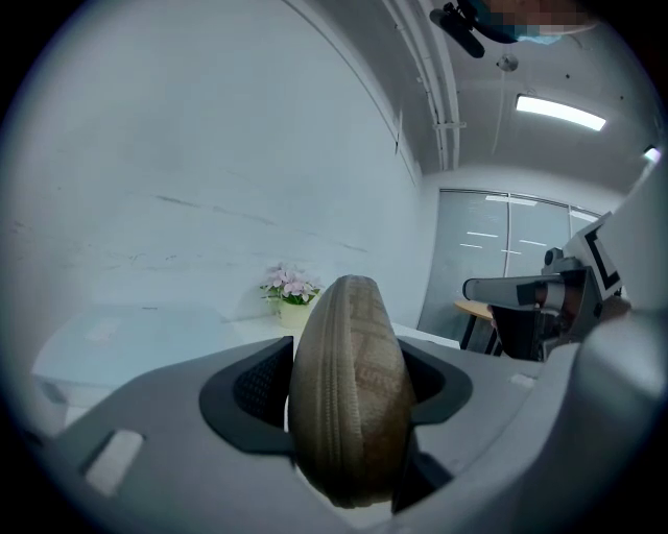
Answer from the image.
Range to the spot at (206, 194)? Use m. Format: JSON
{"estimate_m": 0.299}
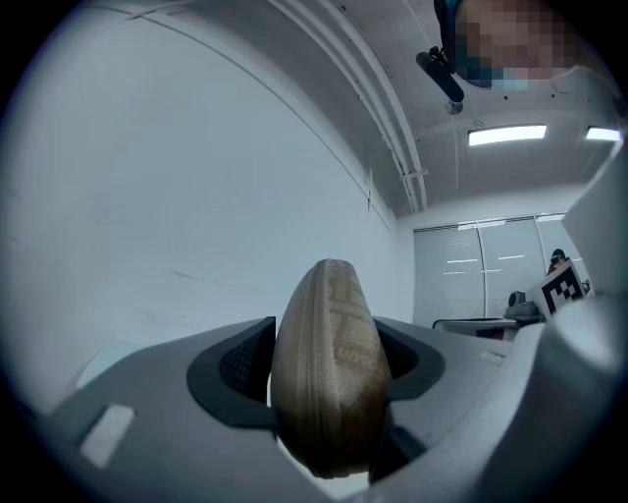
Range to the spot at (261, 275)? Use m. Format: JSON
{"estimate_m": 0.560}
